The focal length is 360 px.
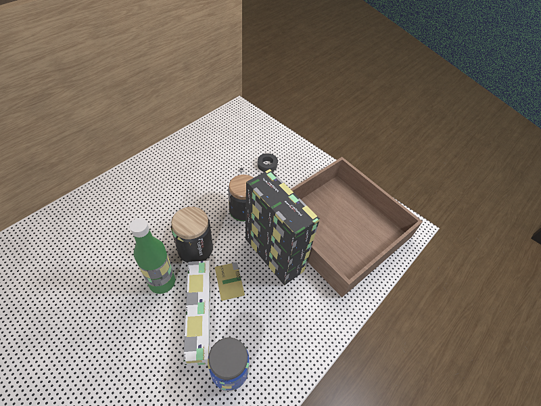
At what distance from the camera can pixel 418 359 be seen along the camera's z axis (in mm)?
1519

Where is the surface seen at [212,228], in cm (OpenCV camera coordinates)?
(-14.7, 6.4, 91.1)

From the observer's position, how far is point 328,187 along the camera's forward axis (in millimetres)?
1014

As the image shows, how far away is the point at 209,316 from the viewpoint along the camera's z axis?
0.75 metres

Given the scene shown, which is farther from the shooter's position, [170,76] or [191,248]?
[170,76]

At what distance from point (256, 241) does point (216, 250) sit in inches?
4.21

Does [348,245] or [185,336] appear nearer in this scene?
[185,336]

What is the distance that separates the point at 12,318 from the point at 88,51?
585 mm

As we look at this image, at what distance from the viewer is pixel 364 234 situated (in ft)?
3.03

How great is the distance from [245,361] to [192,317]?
0.16 metres

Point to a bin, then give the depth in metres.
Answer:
(352,224), 0.942 metres

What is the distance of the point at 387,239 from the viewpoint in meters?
0.92

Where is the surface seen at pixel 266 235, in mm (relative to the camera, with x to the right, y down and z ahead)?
(-8, 69, 768)

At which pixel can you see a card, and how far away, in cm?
(229, 281), 82.5 cm

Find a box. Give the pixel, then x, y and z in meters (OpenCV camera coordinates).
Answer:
(197, 314), at (-0.150, 0.229, 0.738)

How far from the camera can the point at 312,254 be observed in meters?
0.83

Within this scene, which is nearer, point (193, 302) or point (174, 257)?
point (193, 302)

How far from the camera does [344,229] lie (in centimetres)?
93.1

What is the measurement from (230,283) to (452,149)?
2041mm

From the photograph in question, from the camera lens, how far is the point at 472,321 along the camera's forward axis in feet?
5.37
